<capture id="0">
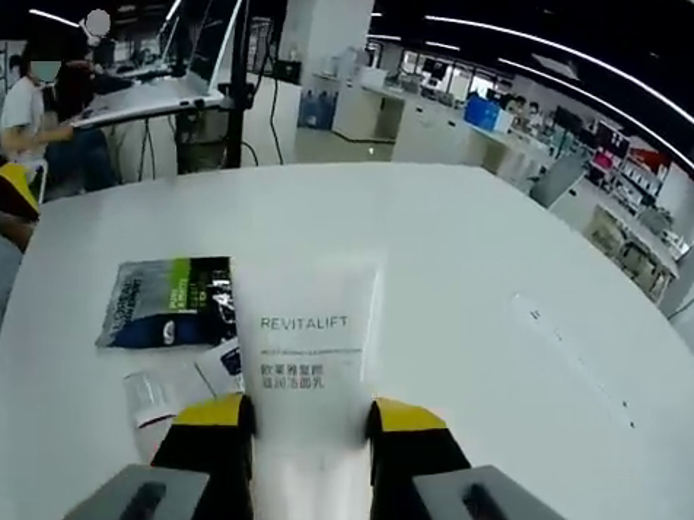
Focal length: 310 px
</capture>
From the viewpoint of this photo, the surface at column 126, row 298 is 23.2 cm away.
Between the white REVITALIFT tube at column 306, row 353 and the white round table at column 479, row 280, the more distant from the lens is the white round table.
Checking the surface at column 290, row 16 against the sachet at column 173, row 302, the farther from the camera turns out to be the surface at column 290, row 16.
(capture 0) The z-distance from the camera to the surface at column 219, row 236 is 34.2 cm.
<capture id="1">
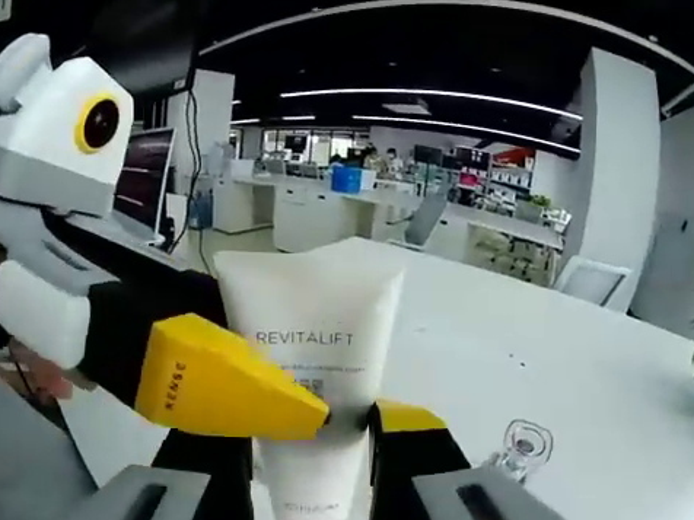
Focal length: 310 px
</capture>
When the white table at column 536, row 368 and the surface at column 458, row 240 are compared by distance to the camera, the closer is the white table at column 536, row 368.
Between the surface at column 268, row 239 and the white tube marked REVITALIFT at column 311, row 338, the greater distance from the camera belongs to the surface at column 268, row 239.
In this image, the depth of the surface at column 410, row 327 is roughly 61.8 cm.
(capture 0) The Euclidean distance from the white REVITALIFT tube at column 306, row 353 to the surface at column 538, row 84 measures 577.7 cm.
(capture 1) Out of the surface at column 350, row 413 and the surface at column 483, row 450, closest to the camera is the surface at column 350, row 413.
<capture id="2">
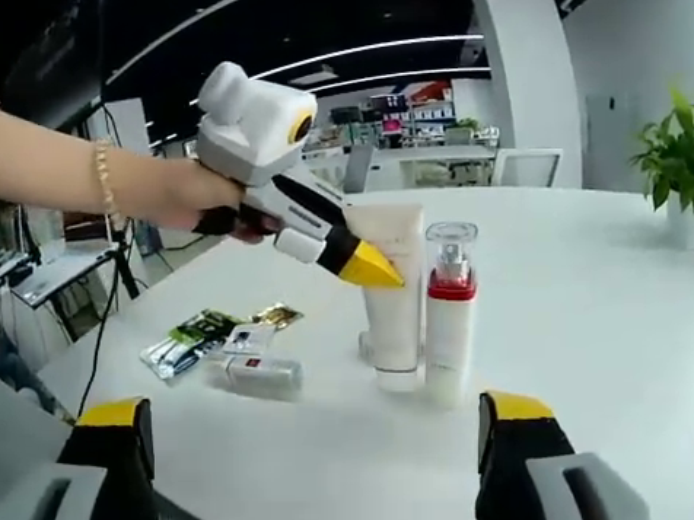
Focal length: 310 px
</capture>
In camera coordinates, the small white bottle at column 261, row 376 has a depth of 30.1 cm.
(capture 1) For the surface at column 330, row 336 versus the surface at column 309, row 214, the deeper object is the surface at column 309, row 214.
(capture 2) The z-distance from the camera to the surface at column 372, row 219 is 21.9 cm.
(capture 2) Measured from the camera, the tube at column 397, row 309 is 24.7 cm away.
